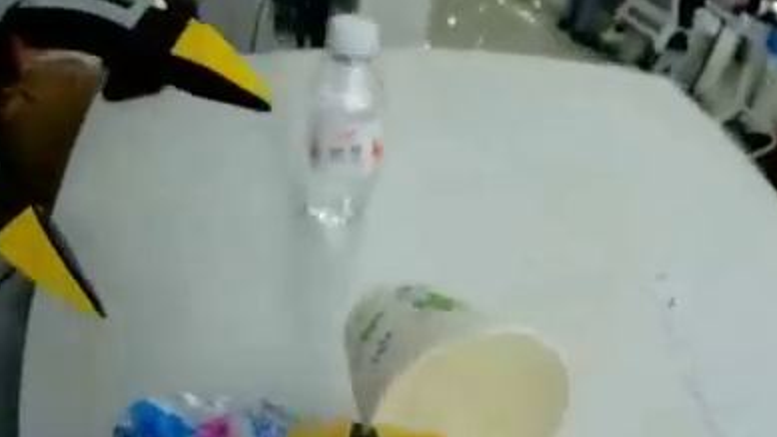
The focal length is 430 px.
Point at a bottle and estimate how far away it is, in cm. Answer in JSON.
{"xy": [344, 102], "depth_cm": 28.2}
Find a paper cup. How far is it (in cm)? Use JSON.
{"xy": [456, 376], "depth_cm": 11.4}
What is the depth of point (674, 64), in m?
2.348
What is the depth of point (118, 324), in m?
0.287
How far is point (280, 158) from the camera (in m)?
0.427
